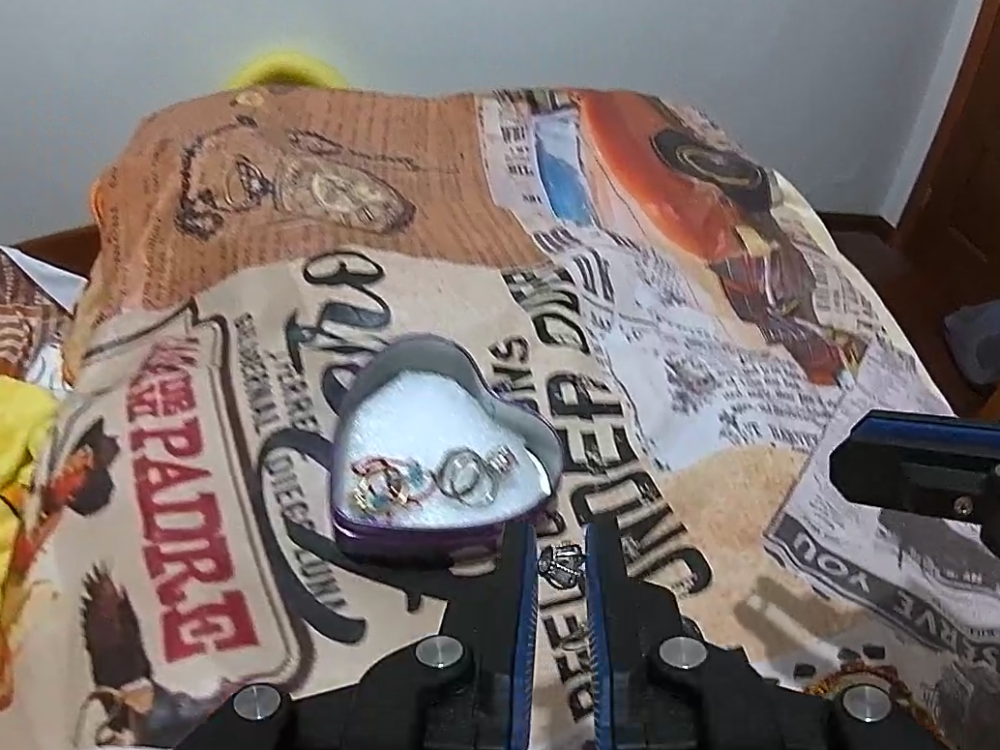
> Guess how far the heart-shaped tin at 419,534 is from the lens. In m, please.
0.220m
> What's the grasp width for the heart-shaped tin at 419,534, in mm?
98mm
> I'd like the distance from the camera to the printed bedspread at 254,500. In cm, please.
23.3cm
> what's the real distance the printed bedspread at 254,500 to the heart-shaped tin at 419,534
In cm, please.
8.1cm
